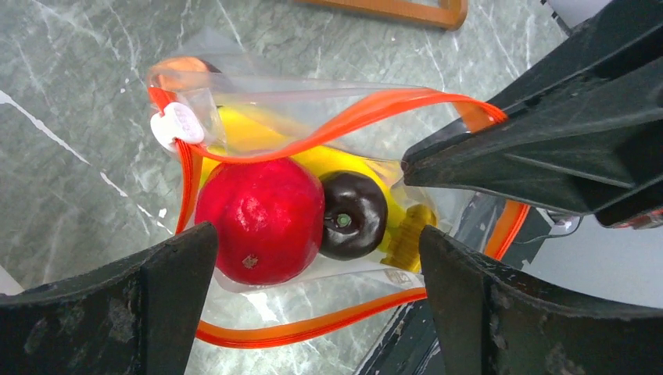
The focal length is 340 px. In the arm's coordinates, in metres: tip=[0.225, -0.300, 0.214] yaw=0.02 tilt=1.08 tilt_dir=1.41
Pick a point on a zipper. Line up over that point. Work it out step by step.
Zipper: at (343, 126)
Where the gripper would land: (307, 230)
Error right in the image ≈ -0.003 m
Error up in the image ≈ 0.033 m
Image right, in the arm's axes = (cos(yaw), sin(yaw)) = (cos(0.02), sin(0.02)) = (1.000, 0.020)
Image up, in the arm's axes = (-sin(yaw), cos(yaw)) = (-0.020, 1.000)
Move = error right × image right + error up × image up = -0.003 × (1.000, 0.020) + 0.033 × (-0.020, 1.000) = (-0.004, 0.033) m
Goal = tip + move = (0.225, -0.300) + (-0.004, 0.033) = (0.221, -0.267) m
Distance to move = √((-0.004)² + 0.033²) = 0.033 m
Lined up already (within 0.02 m)? 0.033 ≥ 0.02, so no
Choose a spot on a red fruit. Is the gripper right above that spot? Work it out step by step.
Red fruit: at (259, 219)
Where the gripper would land: (307, 230)
Error right in the image ≈ -0.024 m
Error up in the image ≈ 0.004 m
Image right, in the arm's axes = (cos(yaw), sin(yaw)) = (cos(0.02), sin(0.02)) = (1.000, 0.020)
Image up, in the arm's axes = (-sin(yaw), cos(yaw)) = (-0.020, 1.000)
Move = error right × image right + error up × image up = -0.024 × (1.000, 0.020) + 0.004 × (-0.020, 1.000) = (-0.024, 0.004) m
Goal = tip + move = (0.225, -0.300) + (-0.024, 0.004) = (0.201, -0.296) m
Distance to move = √((-0.024)² + 0.004²) = 0.024 m
Lined up (within 0.02 m)? 0.024 ≥ 0.02, so no
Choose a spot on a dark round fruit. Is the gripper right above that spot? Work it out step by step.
Dark round fruit: at (353, 225)
Where the gripper would land: (307, 230)
Error right in the image ≈ 0.033 m
Error up in the image ≈ 0.005 m
Image right, in the arm's axes = (cos(yaw), sin(yaw)) = (cos(0.02), sin(0.02)) = (1.000, 0.020)
Image up, in the arm's axes = (-sin(yaw), cos(yaw)) = (-0.020, 1.000)
Move = error right × image right + error up × image up = 0.033 × (1.000, 0.020) + 0.005 × (-0.020, 1.000) = (0.033, 0.006) m
Goal = tip + move = (0.225, -0.300) + (0.033, 0.006) = (0.258, -0.294) m
Distance to move = √(0.033² + 0.006²) = 0.034 m
Lined up (within 0.02 m)? 0.034 ≥ 0.02, so no
